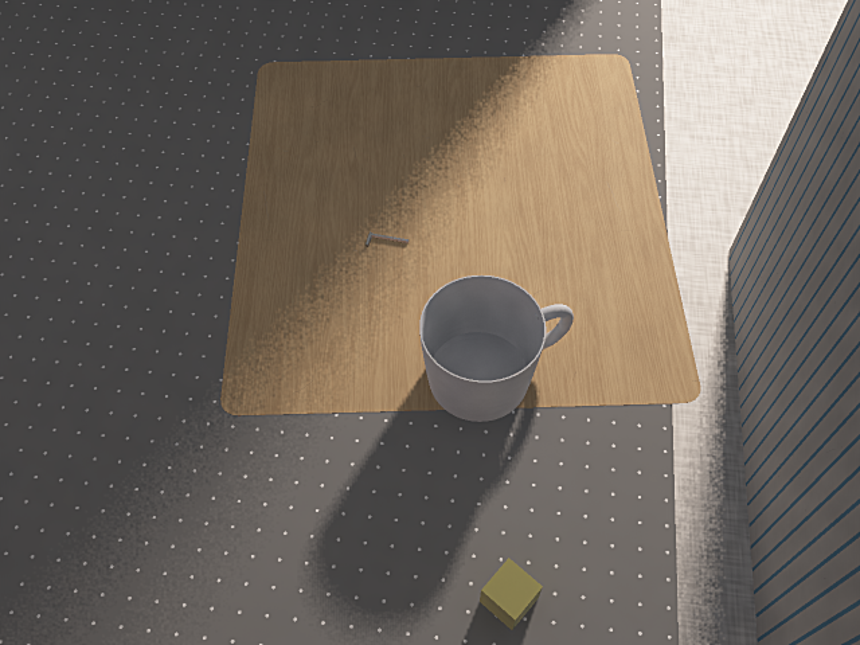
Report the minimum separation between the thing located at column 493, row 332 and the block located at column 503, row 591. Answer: Approx. 109 mm
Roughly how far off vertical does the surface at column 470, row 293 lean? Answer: Approx. 4 deg
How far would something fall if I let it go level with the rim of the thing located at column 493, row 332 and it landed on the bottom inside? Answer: Approx. 69 mm
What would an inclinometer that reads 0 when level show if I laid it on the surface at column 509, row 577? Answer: Approx. 0 deg
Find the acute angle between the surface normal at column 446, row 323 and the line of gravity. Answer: Approx. 85 deg
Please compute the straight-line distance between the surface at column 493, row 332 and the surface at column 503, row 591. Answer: Approx. 210 mm
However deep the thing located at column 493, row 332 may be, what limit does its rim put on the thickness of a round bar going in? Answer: Approx. 87 mm
